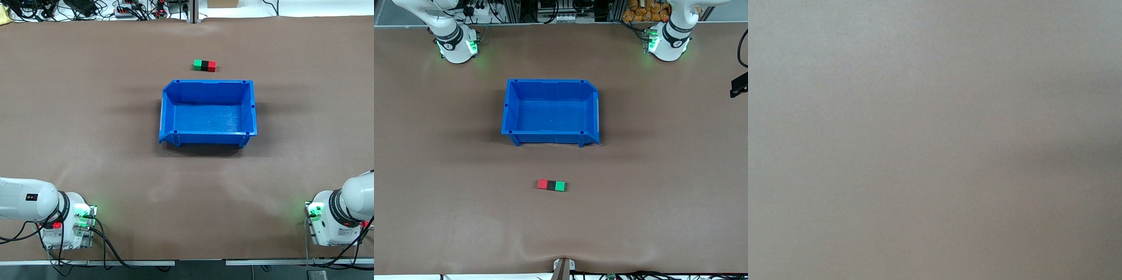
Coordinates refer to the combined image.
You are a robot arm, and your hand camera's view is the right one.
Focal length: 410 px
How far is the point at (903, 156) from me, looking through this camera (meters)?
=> 0.622 m.
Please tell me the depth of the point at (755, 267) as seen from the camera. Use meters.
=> 0.695 m.
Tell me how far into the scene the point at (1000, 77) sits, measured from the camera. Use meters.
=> 0.580 m.
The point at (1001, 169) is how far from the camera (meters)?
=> 0.609 m.
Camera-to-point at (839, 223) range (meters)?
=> 0.659 m.
